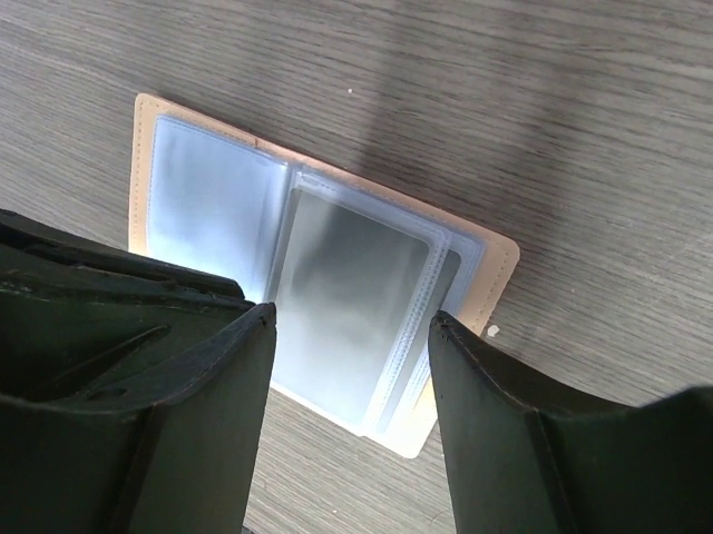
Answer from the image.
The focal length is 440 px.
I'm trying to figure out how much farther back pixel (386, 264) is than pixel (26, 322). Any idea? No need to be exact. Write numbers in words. fifty-five millimetres
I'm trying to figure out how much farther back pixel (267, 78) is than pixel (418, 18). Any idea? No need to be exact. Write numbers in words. twenty-six millimetres
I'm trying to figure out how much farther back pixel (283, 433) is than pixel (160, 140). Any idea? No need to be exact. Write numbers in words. forty millimetres
